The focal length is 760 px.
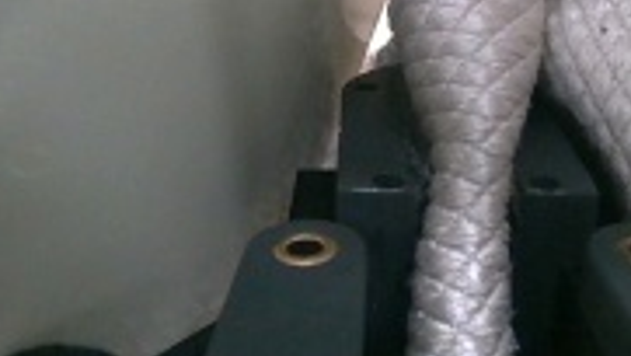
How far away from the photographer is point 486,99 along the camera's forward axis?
82 mm

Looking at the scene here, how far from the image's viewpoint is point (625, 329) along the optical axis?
62 mm

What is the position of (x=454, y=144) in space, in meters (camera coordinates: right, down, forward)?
(0.015, -0.004, 0.082)

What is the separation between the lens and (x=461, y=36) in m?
0.08

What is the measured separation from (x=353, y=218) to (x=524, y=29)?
0.097 feet

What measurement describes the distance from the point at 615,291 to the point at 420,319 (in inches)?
0.81

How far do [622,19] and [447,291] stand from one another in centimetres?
3.9

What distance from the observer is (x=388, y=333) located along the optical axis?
0.08 metres

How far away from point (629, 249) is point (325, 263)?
2.9 centimetres

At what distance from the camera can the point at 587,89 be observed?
0.09 metres

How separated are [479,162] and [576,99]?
0.78 inches

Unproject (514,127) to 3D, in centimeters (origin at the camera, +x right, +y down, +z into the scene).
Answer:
(2.2, -0.6, 8.3)

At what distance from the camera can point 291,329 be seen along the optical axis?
6.3 centimetres

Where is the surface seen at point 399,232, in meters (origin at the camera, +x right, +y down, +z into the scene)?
(0.009, 0.005, 0.079)

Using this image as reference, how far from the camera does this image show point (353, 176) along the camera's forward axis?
80 millimetres

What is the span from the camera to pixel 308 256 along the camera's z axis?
0.07m

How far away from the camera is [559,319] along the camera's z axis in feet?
0.26
